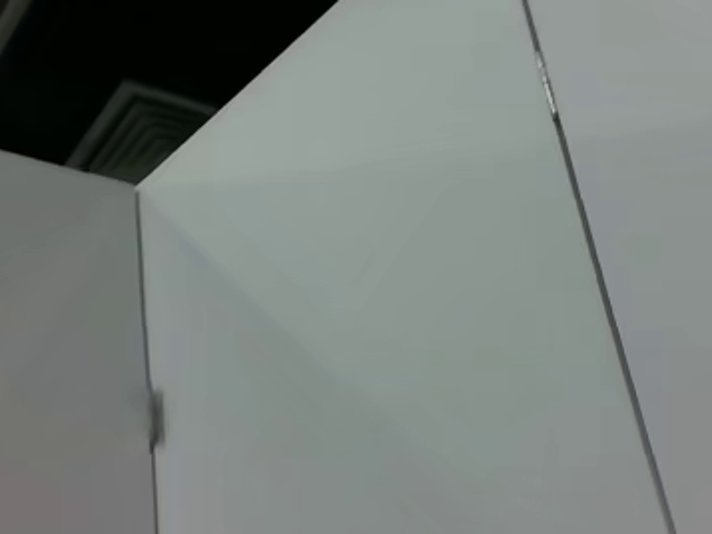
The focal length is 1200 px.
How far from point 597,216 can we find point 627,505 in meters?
0.15

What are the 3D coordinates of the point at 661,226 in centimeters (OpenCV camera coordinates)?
(14.7, -2.0, 58.4)

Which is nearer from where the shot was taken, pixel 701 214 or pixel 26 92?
pixel 701 214

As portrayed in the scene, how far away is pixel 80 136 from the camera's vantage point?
11.567 ft

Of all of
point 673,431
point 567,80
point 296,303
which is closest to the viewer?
point 673,431

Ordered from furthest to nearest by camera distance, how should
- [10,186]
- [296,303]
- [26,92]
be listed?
[26,92], [10,186], [296,303]

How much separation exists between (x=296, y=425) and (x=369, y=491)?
8.9 centimetres

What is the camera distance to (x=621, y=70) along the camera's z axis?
24.70 inches

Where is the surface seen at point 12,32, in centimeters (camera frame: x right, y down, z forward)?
(-81.5, -55.7, 290.6)

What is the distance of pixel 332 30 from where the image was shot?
838mm

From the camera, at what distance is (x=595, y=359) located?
1.951 ft

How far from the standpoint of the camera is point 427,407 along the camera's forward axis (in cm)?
67.7

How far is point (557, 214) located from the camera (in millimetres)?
637

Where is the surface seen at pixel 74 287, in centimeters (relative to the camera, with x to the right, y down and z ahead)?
(-21.3, 1.6, 91.6)

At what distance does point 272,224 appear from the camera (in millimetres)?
841

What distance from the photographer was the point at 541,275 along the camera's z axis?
2.086 ft

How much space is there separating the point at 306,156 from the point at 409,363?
0.645ft

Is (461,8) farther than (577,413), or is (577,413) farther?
(461,8)

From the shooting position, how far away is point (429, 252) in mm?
707

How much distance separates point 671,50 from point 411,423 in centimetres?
24.6

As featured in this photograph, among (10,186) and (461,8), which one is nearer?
(461,8)

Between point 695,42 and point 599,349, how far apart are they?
15.7cm

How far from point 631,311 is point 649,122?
0.316ft
